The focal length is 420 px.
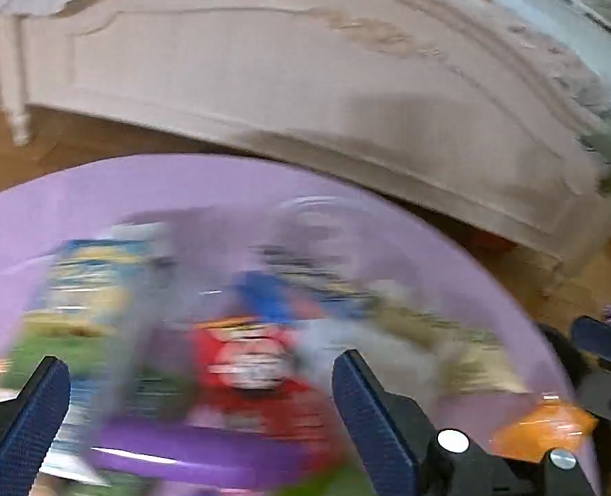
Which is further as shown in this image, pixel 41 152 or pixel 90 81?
pixel 41 152

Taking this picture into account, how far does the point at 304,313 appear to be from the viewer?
203mm

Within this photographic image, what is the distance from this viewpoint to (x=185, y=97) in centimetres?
101.2

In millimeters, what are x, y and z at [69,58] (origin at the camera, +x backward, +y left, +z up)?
(-907, 601, 519)

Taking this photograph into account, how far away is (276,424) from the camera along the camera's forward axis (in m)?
0.179

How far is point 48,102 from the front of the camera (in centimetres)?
101.2

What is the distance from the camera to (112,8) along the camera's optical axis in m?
0.809

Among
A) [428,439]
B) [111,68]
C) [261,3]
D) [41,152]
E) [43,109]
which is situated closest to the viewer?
[428,439]

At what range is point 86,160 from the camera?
1107mm

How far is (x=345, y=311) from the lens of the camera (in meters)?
0.228

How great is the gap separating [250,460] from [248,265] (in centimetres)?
15.9

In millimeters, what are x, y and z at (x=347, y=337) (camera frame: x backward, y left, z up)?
(-189, -20, -40)

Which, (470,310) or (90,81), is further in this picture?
(90,81)

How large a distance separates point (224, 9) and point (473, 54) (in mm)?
589

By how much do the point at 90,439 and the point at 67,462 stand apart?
14 mm

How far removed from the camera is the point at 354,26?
858 mm

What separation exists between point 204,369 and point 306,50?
88.8 centimetres
